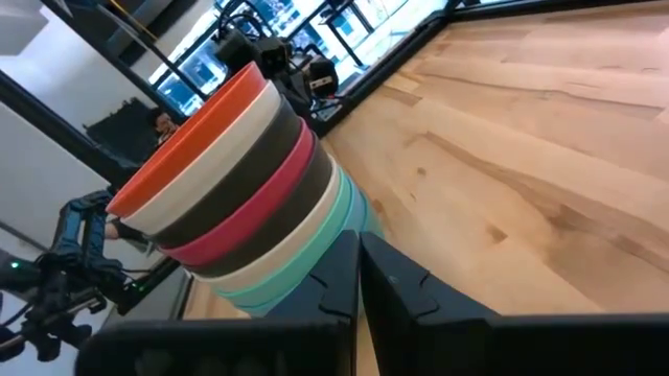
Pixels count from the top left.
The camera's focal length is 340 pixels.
What depth does the camera see point (x=643, y=140) at in centimetres? Leave out the unit.
24.2
Tell me how far into the scene point (x=543, y=291) sits, measured from the camera. [centimetres] Leave out the unit.
21.6
So how far away from us is point (x=359, y=137) in this picture in centimetres? Leave out the unit.
60.9
I'm wondering how far point (x=251, y=142) is from point (x=550, y=197). [centimetres] Leave out the unit.
22.7
